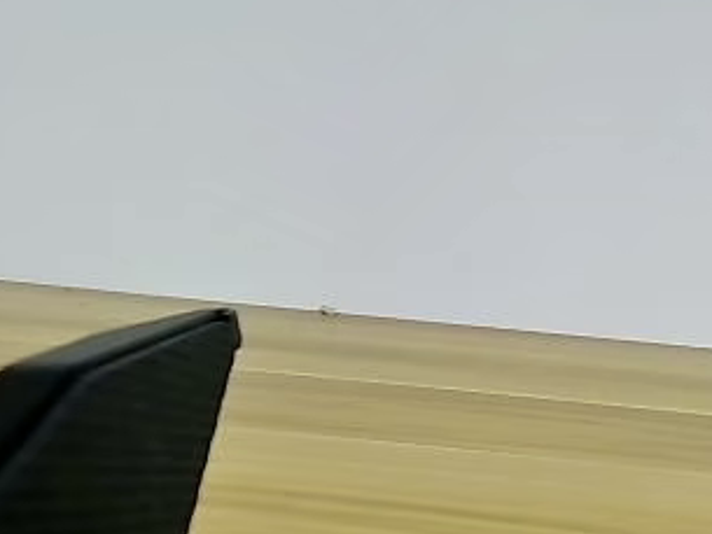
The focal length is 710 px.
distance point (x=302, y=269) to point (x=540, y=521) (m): 0.461
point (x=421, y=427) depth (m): 0.455
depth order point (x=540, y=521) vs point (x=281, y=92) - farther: point (x=281, y=92)
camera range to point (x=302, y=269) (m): 0.758
